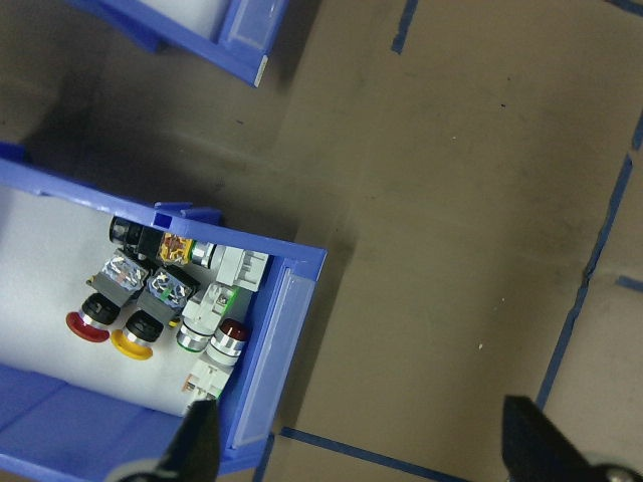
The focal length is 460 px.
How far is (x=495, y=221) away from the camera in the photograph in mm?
429

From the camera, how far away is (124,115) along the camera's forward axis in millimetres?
426

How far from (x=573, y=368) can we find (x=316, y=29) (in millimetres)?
395

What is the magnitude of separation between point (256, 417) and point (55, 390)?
0.194 metres

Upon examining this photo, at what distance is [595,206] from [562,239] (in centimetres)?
4.2

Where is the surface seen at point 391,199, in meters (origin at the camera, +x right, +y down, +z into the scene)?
(0.061, -0.038, 0.429)

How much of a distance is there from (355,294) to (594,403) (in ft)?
0.835

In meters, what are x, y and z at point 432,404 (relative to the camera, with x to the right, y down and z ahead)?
(0.104, 0.160, 0.452)

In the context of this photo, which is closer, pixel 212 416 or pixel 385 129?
pixel 212 416

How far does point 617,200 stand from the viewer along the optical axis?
0.423m

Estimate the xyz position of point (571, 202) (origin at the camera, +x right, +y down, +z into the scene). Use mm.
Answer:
(225, -35, 425)

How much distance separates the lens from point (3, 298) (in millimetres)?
415

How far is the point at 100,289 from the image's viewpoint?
38.2 cm

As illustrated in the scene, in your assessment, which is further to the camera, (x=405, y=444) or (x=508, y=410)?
(x=405, y=444)

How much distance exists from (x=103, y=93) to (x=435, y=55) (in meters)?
0.302

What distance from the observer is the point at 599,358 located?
442mm

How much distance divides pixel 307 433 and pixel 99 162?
0.327 m

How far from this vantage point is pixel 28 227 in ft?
1.353

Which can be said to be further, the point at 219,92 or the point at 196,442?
the point at 219,92

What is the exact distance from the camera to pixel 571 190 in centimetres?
42.4

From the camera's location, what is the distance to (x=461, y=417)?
0.453 meters
